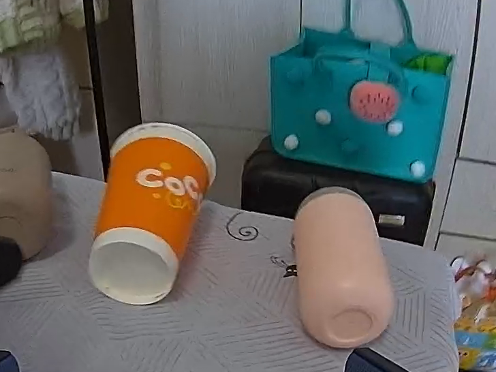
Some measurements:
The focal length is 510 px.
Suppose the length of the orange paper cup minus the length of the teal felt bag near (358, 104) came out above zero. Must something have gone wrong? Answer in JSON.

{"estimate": "yes"}

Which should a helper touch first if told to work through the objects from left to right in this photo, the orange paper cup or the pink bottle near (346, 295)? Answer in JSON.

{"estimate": "the orange paper cup"}

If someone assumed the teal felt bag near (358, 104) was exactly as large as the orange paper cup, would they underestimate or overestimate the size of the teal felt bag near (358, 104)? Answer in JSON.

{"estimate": "underestimate"}

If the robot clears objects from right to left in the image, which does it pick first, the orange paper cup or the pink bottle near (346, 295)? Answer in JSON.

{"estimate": "the pink bottle"}

